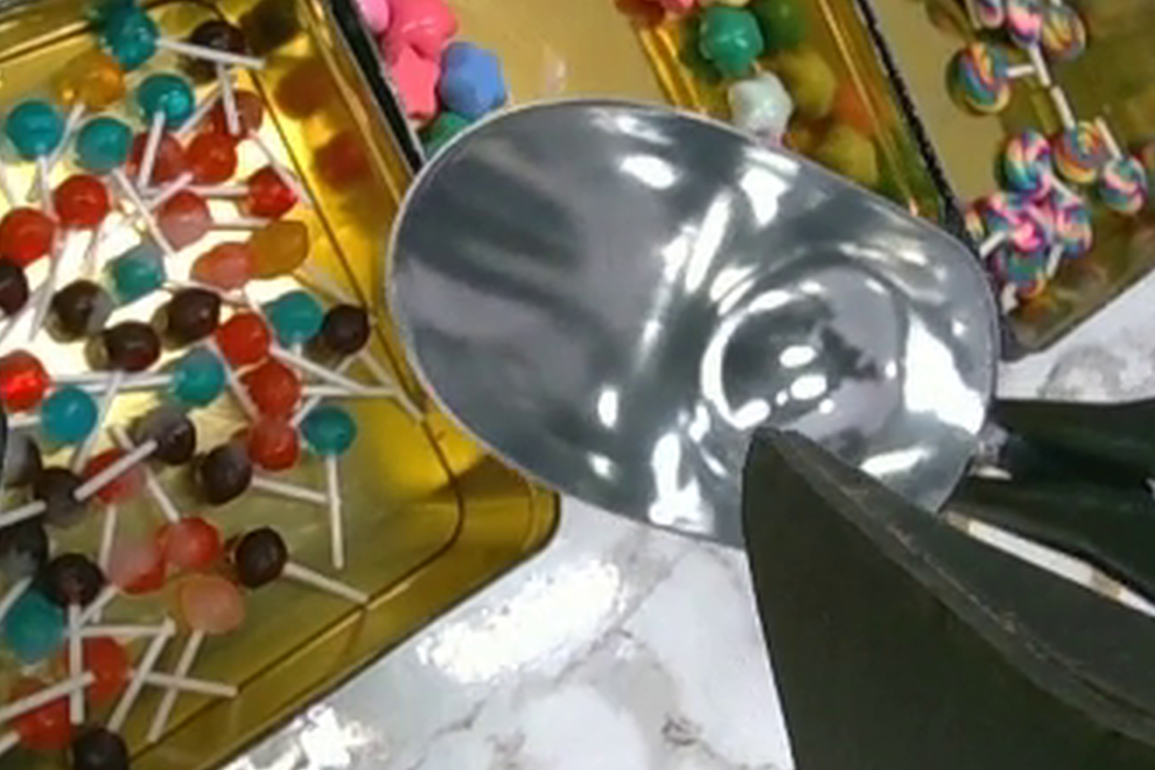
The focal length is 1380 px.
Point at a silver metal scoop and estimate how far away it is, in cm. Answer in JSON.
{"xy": [628, 288], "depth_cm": 22.3}
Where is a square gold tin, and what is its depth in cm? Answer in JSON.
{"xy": [565, 26], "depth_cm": 43.3}
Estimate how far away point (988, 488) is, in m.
0.24
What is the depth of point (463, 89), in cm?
39.1
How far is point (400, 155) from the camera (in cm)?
33.9
